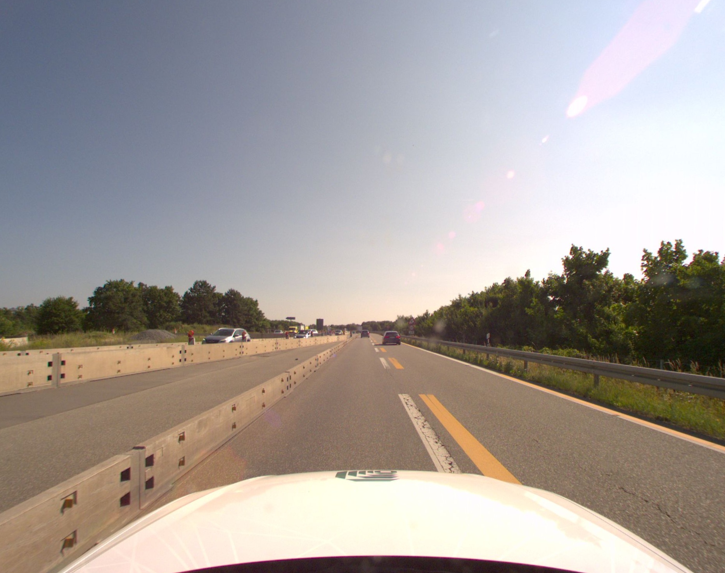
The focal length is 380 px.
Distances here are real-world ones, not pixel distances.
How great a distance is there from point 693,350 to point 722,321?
1.15 meters

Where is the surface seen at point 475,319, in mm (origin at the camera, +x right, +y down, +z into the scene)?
(9565, 2871, 31758)

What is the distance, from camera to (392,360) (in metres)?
17.9

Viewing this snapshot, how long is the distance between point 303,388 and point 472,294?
35.8 meters

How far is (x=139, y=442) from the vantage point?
3230 millimetres

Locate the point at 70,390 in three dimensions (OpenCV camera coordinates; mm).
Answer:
(-7167, 2518, 8963)

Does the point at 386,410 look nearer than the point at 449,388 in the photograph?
Yes

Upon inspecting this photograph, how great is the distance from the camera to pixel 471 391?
29.0ft

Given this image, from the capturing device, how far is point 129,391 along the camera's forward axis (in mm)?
9150

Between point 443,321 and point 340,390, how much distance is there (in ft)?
127

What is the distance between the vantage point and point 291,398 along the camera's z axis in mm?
8143

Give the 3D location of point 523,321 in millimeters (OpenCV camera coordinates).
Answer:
(10423, 2326, 24349)

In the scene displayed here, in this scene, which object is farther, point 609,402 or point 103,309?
point 103,309

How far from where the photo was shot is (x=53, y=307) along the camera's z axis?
78.5 m

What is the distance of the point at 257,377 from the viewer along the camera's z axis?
1186 cm

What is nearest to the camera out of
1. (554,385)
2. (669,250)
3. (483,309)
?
(554,385)

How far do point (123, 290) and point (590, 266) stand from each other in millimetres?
80123

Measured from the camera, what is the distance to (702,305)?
1164 cm

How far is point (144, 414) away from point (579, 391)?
30.8 ft

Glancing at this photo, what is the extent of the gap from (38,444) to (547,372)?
448 inches

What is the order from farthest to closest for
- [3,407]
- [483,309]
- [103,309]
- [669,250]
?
[103,309] > [483,309] > [669,250] > [3,407]

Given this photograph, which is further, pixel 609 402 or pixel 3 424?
pixel 609 402

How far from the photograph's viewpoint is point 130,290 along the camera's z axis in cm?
7516
